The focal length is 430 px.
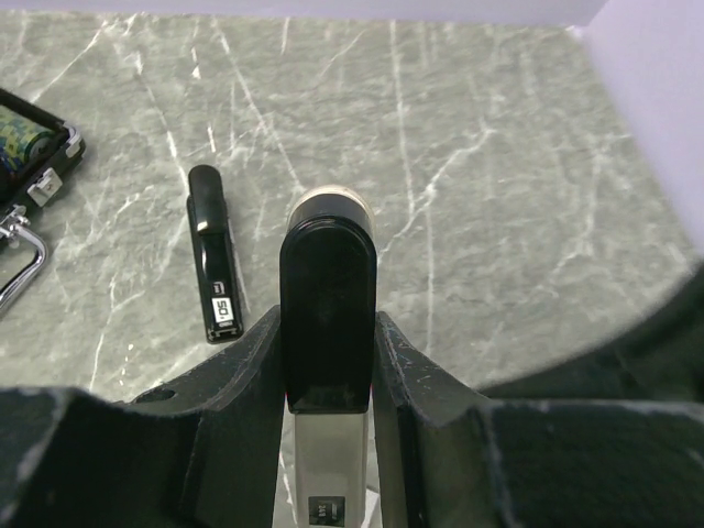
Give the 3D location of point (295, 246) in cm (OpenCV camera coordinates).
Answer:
(-1.5, -0.5, 12.0)

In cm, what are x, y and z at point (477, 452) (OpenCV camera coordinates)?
(1.0, 1.4, 3.2)

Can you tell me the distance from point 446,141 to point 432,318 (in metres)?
0.233

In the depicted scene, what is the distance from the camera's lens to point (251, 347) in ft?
0.347

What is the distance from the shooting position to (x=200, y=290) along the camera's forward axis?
1.174 ft

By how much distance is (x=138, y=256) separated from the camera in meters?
0.385

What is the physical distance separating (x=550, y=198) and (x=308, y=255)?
0.509 meters

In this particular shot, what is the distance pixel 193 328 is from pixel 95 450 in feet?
1.183

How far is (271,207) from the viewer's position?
1.439 feet

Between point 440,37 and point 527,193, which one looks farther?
point 440,37

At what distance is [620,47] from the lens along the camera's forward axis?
66.9 cm

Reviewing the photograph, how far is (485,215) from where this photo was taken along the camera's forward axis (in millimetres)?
508

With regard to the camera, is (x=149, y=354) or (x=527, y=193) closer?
(x=149, y=354)

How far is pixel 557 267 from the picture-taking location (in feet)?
1.662

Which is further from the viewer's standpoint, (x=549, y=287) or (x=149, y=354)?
(x=549, y=287)

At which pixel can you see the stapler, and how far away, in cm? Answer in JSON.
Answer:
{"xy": [327, 259], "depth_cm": 12.1}

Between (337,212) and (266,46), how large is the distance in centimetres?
47.8

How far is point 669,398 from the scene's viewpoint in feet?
0.437
